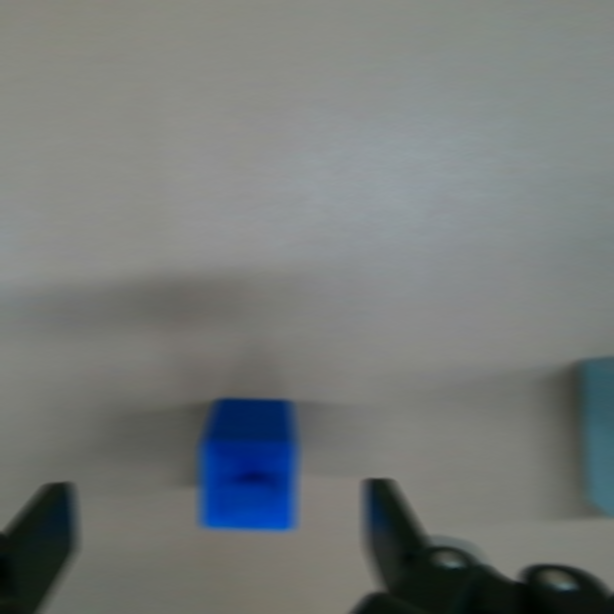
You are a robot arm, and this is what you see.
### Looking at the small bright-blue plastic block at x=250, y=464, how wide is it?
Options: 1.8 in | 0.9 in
1.8 in

